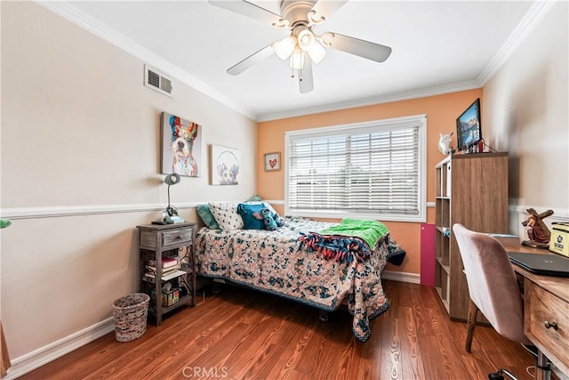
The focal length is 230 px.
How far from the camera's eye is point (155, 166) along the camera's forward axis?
234 centimetres

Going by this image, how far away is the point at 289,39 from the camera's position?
1522 mm

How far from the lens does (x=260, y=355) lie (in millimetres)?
1654

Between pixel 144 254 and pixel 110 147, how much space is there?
1.00 metres

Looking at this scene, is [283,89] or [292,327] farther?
[283,89]

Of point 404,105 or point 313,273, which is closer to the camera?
point 313,273

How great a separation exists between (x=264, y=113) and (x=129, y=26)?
2267 mm

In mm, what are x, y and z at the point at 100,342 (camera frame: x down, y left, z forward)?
(1171, 1421, 1808)

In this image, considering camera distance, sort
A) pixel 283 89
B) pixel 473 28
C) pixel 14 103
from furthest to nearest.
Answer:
pixel 283 89, pixel 473 28, pixel 14 103

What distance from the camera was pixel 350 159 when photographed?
346 cm

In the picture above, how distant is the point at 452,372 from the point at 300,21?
2413 mm

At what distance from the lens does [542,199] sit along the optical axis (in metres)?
1.70

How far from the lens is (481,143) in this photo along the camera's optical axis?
2.10 meters

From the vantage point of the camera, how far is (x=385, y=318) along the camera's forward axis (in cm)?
216

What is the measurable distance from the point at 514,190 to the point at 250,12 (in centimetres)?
260

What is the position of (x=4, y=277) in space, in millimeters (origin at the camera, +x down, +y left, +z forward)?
(528, 1696, 1423)

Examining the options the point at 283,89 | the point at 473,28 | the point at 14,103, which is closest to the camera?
the point at 14,103

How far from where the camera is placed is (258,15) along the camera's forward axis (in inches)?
55.1

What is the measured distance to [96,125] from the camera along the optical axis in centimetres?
188

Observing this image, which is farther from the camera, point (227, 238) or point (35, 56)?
point (227, 238)

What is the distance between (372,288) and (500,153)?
1590mm

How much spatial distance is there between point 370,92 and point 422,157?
1085 millimetres

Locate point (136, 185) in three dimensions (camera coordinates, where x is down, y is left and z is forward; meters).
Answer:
(-0.04, 1.37, 2.17)
